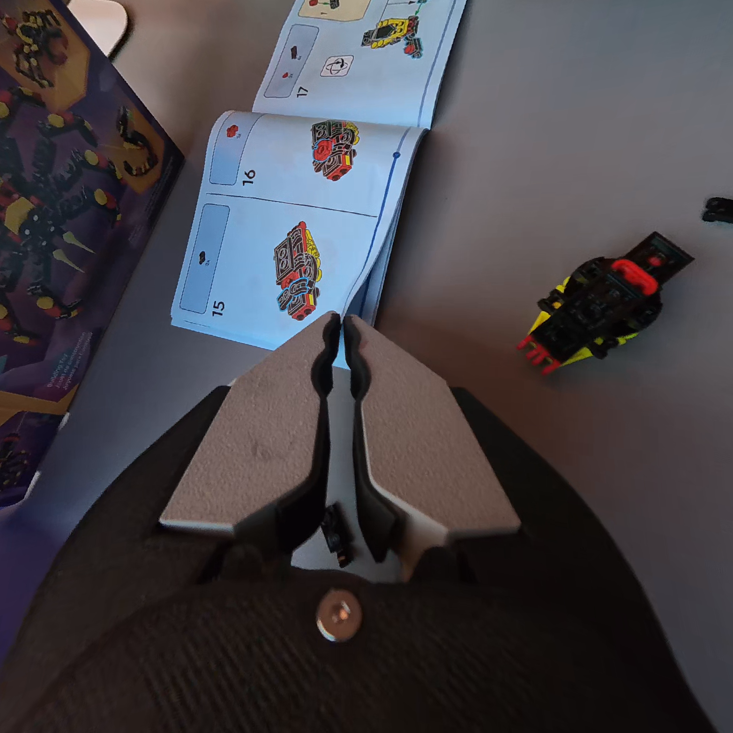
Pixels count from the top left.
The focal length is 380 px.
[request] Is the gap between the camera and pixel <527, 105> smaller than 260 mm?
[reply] yep
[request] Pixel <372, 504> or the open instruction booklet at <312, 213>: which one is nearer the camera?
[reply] It's pixel <372, 504>.
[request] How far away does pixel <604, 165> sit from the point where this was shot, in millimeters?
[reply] Roughly 171 mm from the viewpoint.
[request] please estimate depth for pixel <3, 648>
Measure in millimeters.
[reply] It's about 161 mm away.
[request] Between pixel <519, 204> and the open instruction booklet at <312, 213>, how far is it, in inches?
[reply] approx 3.7 in
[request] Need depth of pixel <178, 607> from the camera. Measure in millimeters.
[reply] It's roughly 50 mm from the lens.
